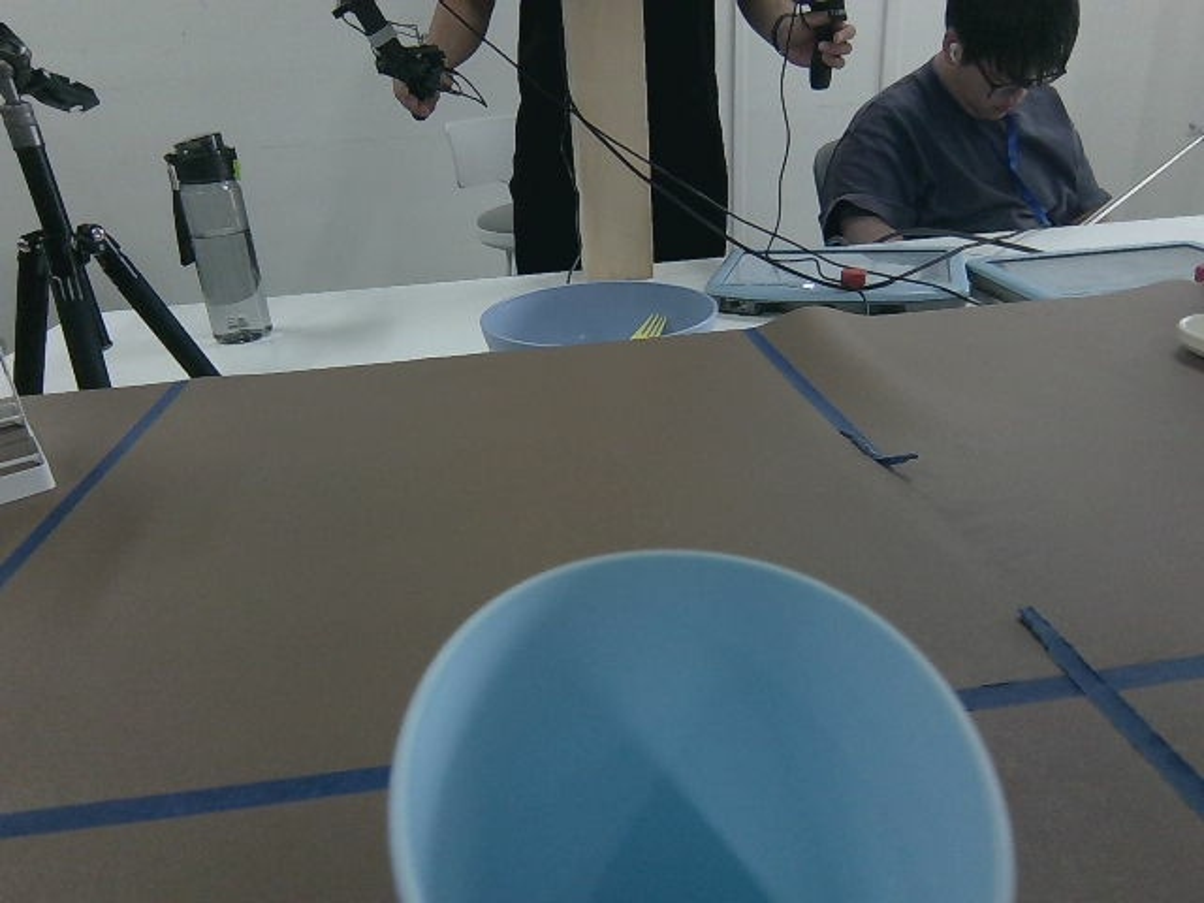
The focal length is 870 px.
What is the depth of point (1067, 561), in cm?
34.4
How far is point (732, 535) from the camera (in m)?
0.377
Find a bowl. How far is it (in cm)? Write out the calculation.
Pixel: (584, 311)
Edges: (480, 322), (714, 302)
Apparent span = √((714 - 480)² + (322 - 302)²) = 235 px
Actual span ≈ 19.7 cm
Depth = focal length · actual span / apparent span = 870 · 19.7 / 235 = 72.9 cm
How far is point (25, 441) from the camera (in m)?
0.501
